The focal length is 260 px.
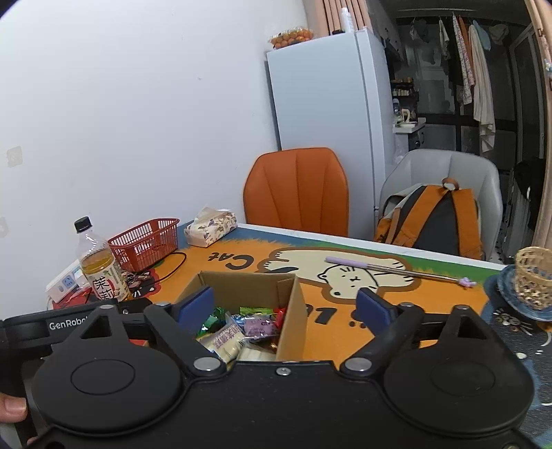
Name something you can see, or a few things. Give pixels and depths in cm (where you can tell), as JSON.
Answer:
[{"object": "open cardboard box", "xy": [293, 311], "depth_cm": 28.3}, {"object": "tissue pack", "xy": [210, 228], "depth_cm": 68.9}, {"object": "tea bottle", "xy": [102, 269], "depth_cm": 34.0}, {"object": "wicker cup", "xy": [533, 280]}, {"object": "red mesh basket", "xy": [145, 244]}, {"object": "purple pen", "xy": [397, 271], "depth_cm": 45.4}]

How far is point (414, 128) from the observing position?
1.69m

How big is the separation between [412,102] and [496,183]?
2.38 metres

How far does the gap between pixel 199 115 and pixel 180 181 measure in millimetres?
272

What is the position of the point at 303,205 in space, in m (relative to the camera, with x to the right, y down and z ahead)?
(0.089, -0.103, 1.180)

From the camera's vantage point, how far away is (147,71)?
682mm

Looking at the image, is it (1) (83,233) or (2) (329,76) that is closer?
(1) (83,233)

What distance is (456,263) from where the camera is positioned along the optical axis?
17.30 inches

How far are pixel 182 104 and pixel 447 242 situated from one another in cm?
100.3

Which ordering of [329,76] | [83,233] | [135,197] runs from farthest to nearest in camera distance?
[329,76] > [135,197] > [83,233]

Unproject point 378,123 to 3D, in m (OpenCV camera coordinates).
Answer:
(0.403, -0.444, 0.979)

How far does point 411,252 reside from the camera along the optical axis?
20.18 inches

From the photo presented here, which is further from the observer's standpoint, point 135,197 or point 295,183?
point 295,183

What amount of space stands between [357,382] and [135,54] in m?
1.00

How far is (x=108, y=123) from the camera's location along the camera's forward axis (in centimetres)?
61.9

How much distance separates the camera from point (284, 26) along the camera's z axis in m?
1.19

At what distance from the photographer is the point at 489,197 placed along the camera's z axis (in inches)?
23.83

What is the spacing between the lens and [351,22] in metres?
0.97
